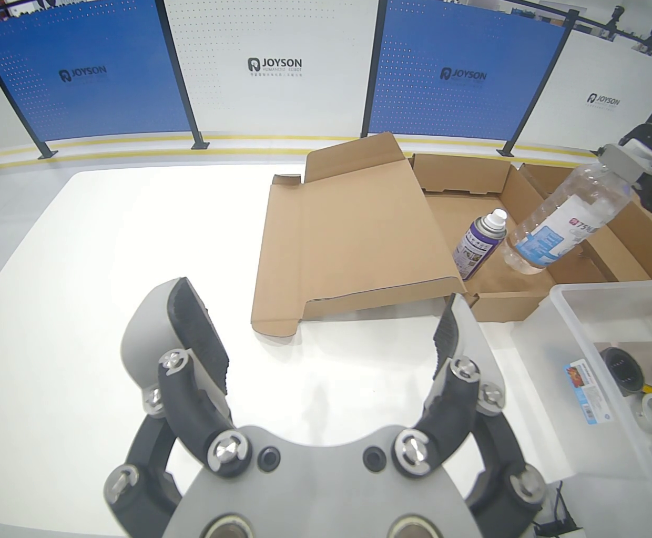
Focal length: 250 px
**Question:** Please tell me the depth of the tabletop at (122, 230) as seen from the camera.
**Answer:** 41.7 cm.

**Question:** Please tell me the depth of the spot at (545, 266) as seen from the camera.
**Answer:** 30.9 cm.

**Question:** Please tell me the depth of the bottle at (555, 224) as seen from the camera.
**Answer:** 27.8 cm.

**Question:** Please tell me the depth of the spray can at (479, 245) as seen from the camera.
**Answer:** 33.4 cm.

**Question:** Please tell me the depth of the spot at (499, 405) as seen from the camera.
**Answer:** 7.7 cm.

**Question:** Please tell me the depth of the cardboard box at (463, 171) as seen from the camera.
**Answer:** 49.8 cm.

